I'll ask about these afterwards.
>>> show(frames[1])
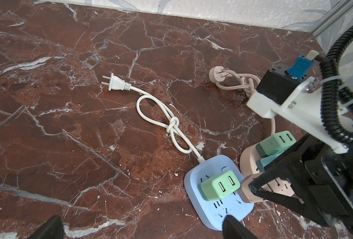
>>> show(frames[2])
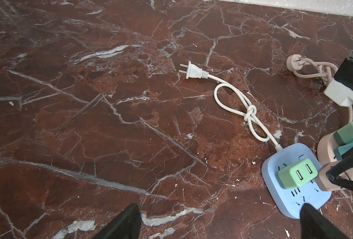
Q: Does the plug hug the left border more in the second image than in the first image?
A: no
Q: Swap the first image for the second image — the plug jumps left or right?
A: right
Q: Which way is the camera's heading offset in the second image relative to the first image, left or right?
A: left
